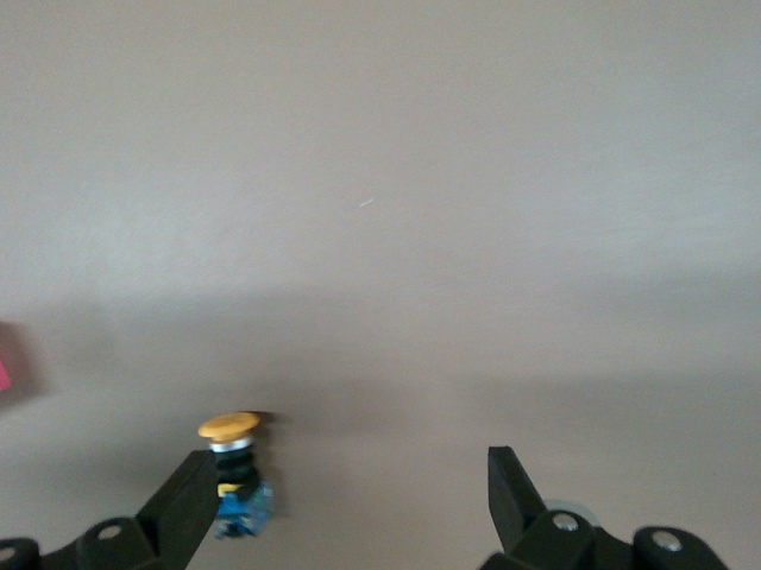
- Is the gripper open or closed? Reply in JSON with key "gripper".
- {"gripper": "open"}
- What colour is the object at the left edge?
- Bright pink
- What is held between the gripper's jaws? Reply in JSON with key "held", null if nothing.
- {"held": null}
- What's the distance from the claw tips to the spot at <238, 475> in inches? Tell me briefly.
- Looks like 7.6 inches.
